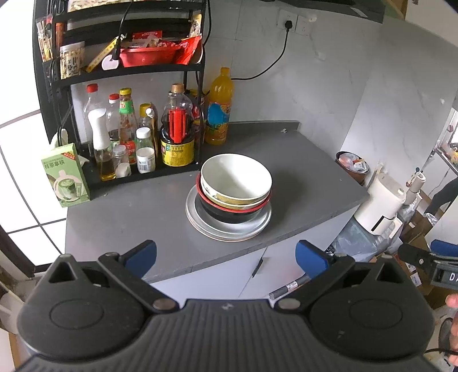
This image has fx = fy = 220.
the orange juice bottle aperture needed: 7.4 centimeters
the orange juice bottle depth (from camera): 64.0 centimeters
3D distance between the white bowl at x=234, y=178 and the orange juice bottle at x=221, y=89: 32.0 centimeters
